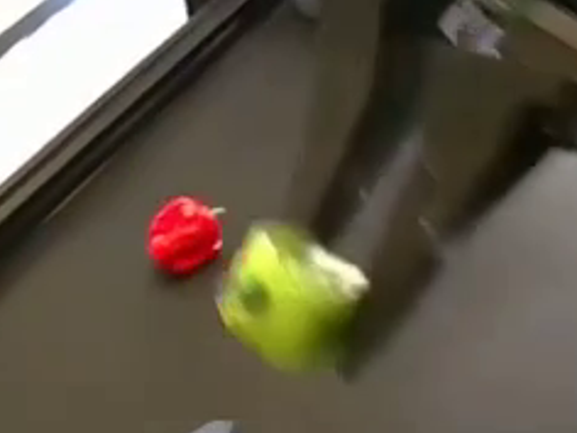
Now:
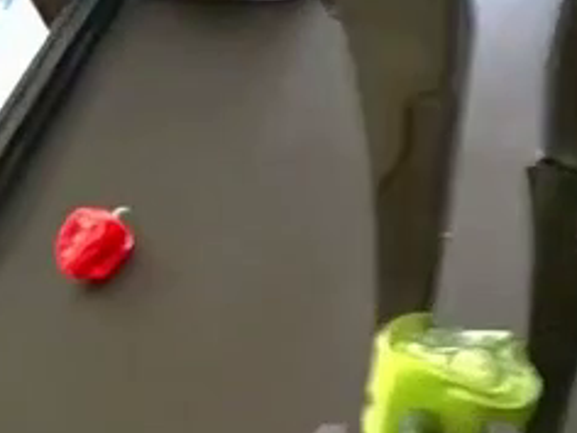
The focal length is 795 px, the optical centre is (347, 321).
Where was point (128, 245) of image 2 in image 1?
[217, 246]
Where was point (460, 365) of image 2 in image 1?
moved
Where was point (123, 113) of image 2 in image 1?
[242, 119]
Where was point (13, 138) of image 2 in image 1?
[129, 109]
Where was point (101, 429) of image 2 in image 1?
[139, 429]
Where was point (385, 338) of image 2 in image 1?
moved
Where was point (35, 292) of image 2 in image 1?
[108, 268]
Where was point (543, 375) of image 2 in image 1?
moved
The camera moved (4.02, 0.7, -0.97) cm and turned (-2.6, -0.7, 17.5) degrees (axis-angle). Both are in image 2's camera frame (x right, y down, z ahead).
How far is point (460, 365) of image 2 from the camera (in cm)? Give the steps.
Match in image 1: it moved, so can't triangulate
Depth ≈ 12.2 cm
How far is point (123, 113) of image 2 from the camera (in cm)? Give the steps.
Match in image 1: (242, 119)
Lens distortion: small
Without the rotation = (242, 119) rotated by (2.6, 0.7, -17.5) degrees = (189, 121)
Parallax in x = 189 − 123 = 66 px
Pixels from centre = 189 − 347 = -158 px
Depth = (focal length × move right − pixels from centre × move ahead) ÷ parallax = (795 × 4.02 − (-158) × (-0.97)) ÷ 66 = (3195.9 − 153.26) ÷ 66 = 3042.64 ÷ 66 = 46.1 cm
